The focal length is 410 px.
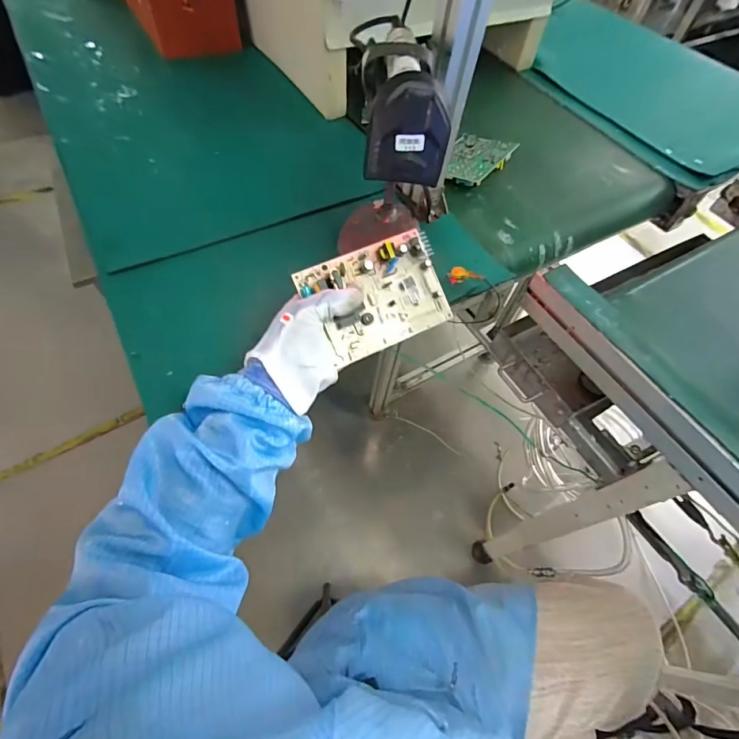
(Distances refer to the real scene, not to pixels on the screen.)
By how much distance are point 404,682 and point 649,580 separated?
0.946 m

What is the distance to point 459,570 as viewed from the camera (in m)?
1.130

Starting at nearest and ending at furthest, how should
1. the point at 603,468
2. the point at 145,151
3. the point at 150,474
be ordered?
the point at 150,474, the point at 603,468, the point at 145,151

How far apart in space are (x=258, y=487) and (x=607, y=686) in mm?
475

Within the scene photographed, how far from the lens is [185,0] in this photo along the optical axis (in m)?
0.707

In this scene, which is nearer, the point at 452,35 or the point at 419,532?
the point at 452,35

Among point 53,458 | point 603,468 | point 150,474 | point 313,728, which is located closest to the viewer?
point 313,728

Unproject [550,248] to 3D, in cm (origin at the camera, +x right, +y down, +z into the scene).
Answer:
(26.3, -17.5, 58.8)

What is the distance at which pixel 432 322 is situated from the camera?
1.374ft

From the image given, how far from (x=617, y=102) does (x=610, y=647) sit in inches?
44.59

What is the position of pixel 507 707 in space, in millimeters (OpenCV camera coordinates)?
(140, 342, 411)

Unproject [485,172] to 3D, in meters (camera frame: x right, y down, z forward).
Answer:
(0.174, -0.295, 0.607)

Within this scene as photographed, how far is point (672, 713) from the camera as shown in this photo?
2.409ft

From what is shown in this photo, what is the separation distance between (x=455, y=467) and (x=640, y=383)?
0.865 m

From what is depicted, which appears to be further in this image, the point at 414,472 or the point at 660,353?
the point at 414,472

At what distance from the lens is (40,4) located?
2.792 feet

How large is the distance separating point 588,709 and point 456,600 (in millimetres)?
174

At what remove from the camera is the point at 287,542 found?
130.8 cm

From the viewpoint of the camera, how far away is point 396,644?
456 mm

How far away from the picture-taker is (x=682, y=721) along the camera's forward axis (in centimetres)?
71.7

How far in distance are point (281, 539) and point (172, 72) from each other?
1.233 metres

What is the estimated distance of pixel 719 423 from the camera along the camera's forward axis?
1.324 feet

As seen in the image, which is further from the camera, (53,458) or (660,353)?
(53,458)
